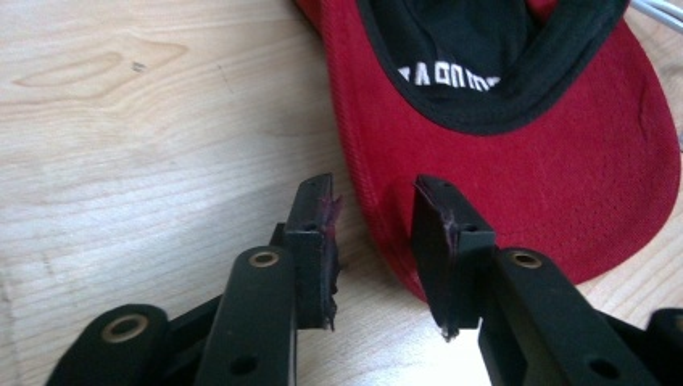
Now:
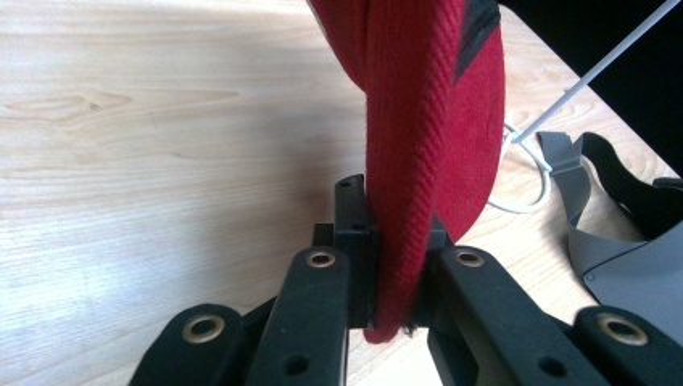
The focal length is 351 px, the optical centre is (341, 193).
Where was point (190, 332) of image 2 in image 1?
on the gripper
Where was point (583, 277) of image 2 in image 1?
out of view
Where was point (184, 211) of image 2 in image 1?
hidden
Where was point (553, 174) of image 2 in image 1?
out of view
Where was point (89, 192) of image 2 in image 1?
[160, 212]
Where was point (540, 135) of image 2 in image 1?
out of view
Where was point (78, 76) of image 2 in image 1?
[104, 18]
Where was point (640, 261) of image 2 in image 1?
out of view
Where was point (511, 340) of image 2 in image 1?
on the gripper
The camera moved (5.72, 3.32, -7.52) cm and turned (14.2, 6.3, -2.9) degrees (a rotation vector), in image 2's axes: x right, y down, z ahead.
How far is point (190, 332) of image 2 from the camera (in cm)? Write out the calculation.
Same point in image 1: it moves with the camera, so can't triangulate
Estimated depth ≈ 5.6 cm
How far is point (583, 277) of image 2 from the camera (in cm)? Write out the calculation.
Same point in image 1: out of view, so can't triangulate
Estimated depth ≈ 28.2 cm
